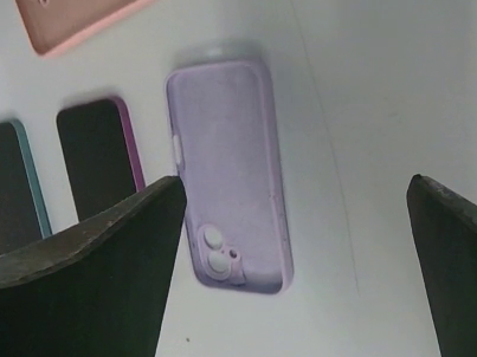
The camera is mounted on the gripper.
how far do I still have to push forward to be even with the lilac case @ (220, 105)
Answer: ~12.1 centimeters
How big is the gap between the gripper tips and the phone @ (5, 168)?
Answer: ~35.5 centimeters
The lilac case @ (220, 105): left or right of the hand?
Answer: left
